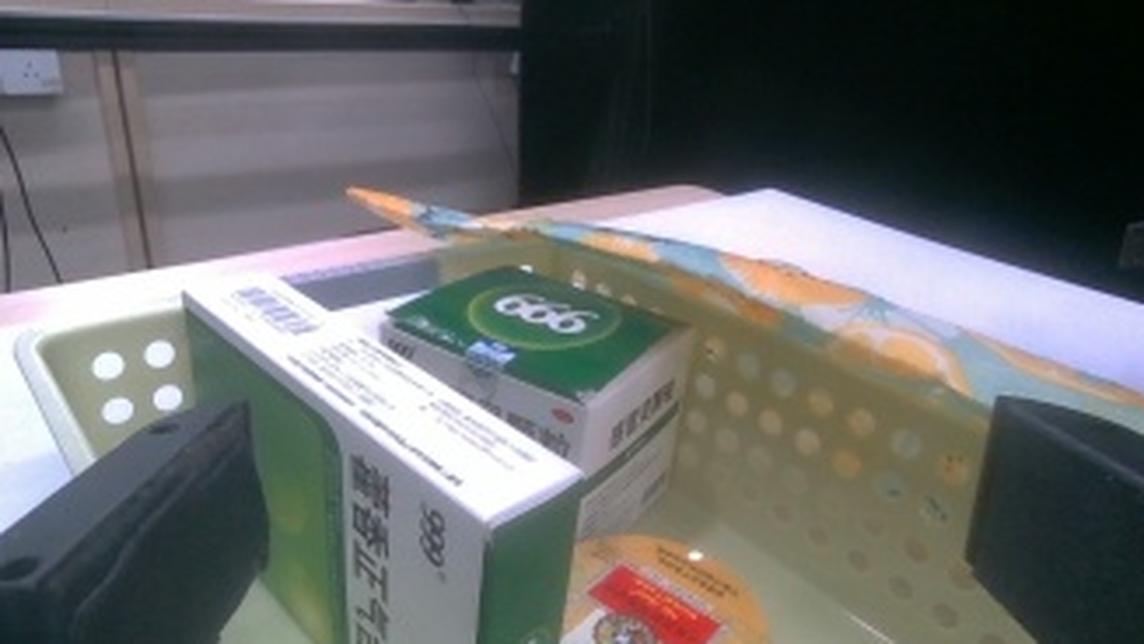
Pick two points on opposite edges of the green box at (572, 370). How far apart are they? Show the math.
Physical span ≈ 10.7 cm
Edge pixels: (473, 273), (670, 467)
Span in the image = sqrt((670 - 473)^2 + (467 - 273)^2) = 276 px
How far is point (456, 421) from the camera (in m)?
0.175
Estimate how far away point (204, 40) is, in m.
1.041
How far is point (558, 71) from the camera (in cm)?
146.1
